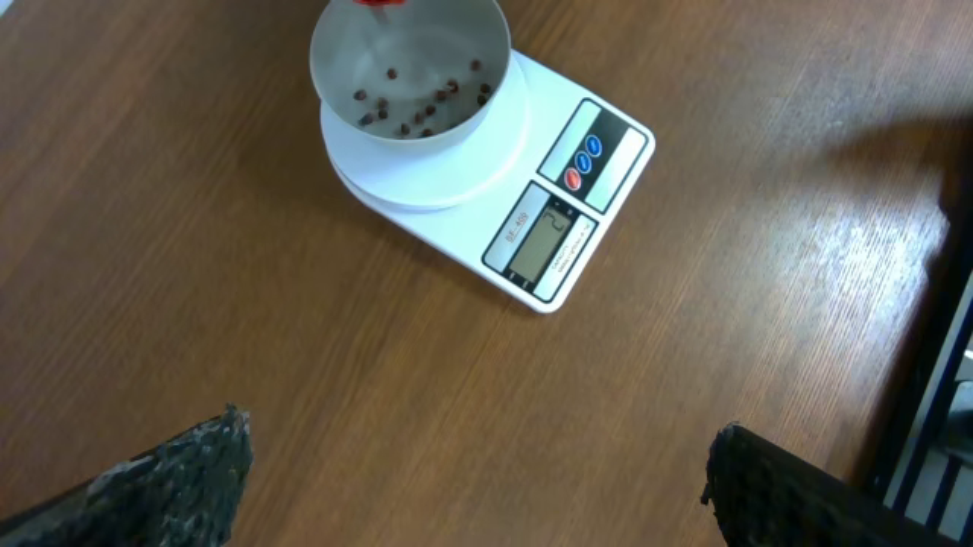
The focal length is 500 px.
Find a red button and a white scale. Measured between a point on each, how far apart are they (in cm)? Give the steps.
Red button: at (572, 177), depth: about 34.3 cm
White scale: at (508, 198), depth: about 33.8 cm
Difference across the image: about 4.7 cm
Depth difference = 34.3 - 33.8 = 0.5 cm
Straight-line distance = sqrt(difference across the image^2 + depth difference^2) = sqrt(4.7^2 + 0.5^2) = 4.7 cm
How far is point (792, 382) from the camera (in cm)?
33.2
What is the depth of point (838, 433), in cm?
32.5
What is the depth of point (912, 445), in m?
0.310
